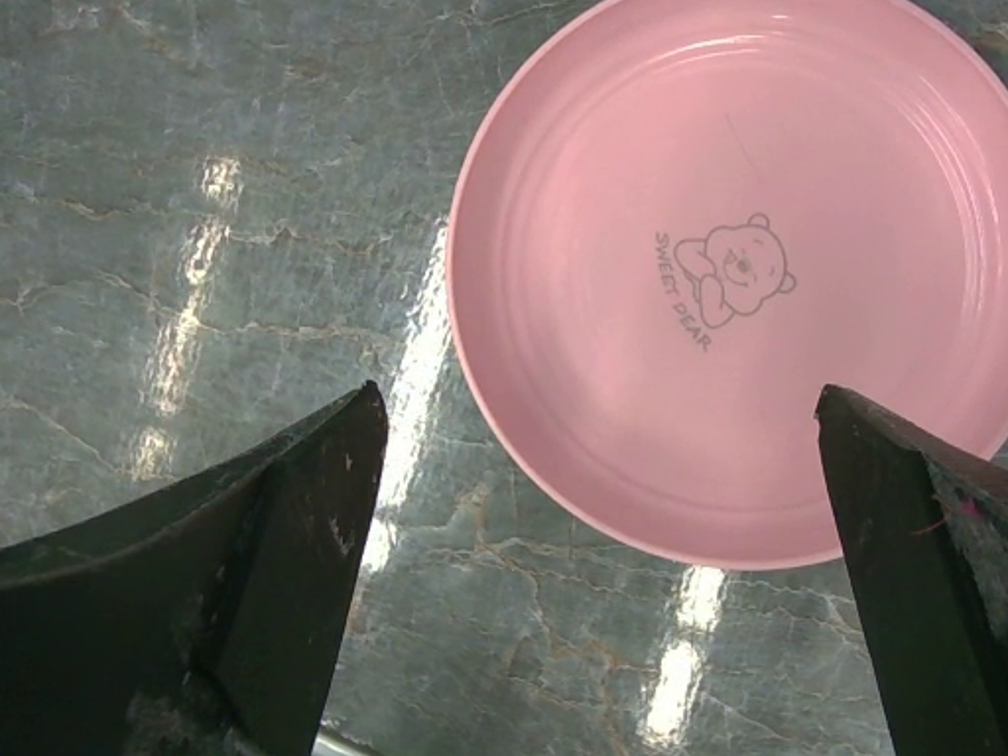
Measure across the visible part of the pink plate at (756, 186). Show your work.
Physical size ≈ 19.6 cm
Edge pixels: (494, 426), (1005, 92)
Apparent size = √((1005 - 494)² + (426 - 92)²) = 610 px
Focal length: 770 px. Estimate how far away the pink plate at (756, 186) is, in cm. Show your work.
Distance = focal length · physical size / apparent size = 770 · 19.6 / 610 = 24.7 cm
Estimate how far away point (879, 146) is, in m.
0.261
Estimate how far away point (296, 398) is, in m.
0.314
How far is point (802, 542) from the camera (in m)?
0.252
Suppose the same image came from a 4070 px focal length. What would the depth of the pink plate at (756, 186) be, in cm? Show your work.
Distance = focal length · physical size / apparent size = 4070 · 19.6 / 610 = 130.8 cm
